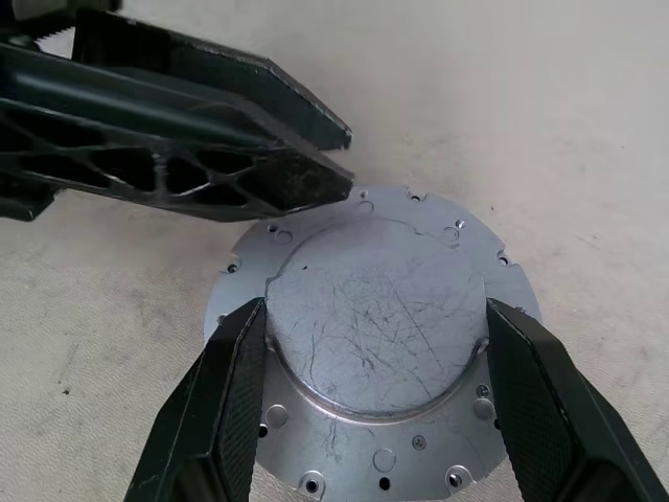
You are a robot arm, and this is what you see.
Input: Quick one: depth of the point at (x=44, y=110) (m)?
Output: That's 0.064 metres.
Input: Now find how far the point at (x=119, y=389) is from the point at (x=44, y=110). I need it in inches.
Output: roughly 3.2 inches
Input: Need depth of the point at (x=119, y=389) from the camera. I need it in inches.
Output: Close to 4.6 inches.
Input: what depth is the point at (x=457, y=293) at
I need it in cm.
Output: 10.2 centimetres.
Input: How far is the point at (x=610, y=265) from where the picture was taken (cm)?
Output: 12.4 centimetres.
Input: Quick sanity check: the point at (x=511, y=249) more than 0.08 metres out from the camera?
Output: yes
